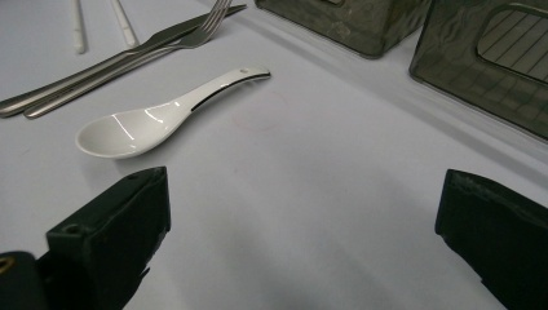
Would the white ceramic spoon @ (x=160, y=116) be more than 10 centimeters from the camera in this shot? yes
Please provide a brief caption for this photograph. Gripper facing tableware on a white surface
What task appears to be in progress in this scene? The gripper appears to be positioned to pick up or sort tableware.
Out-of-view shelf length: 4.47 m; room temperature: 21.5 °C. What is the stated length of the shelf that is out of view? 4.47 m
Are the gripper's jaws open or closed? The gripper's jaws are open.
